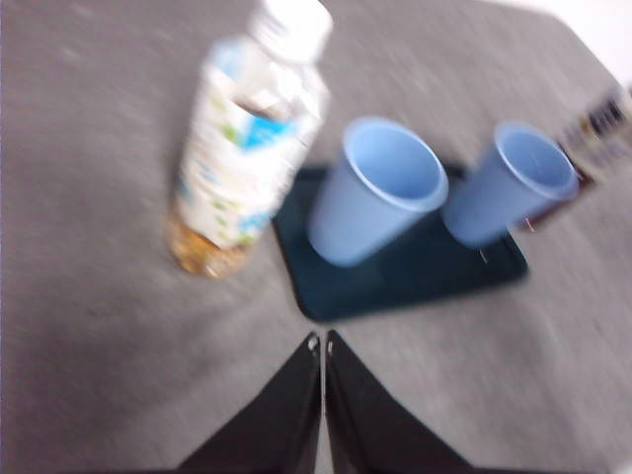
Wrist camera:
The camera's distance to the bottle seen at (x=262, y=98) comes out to 22 cm.
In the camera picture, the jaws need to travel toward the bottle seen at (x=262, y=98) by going up.
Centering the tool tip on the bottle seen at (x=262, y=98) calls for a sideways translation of 3 cm to the left.
